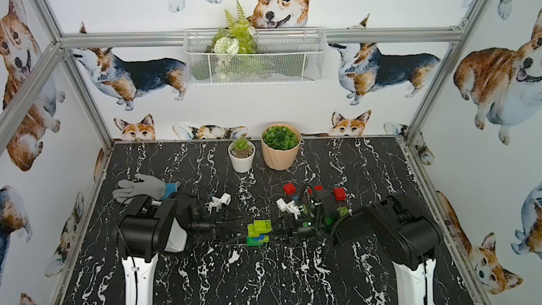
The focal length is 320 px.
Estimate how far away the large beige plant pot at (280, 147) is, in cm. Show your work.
Opposite edges: (260, 147), (299, 147)
Actual span ~ 13.1 cm
Span in pixels = 299 - 260 = 39 px
Depth = focal length * actual span / span in pixels = 320 * 13.1 / 39 = 107.5 cm
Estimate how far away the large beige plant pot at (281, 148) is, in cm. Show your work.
Opposite edges: (281, 123), (281, 172)
Actual span ~ 17.3 cm
Span in pixels = 172 - 123 = 49 px
Depth = focal length * actual span / span in pixels = 320 * 17.3 / 49 = 113.0 cm
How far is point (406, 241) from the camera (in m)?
0.566
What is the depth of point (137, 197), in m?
0.680
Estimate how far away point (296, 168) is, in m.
1.156
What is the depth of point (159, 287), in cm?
88.4
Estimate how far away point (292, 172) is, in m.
1.148
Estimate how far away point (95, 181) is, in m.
1.181
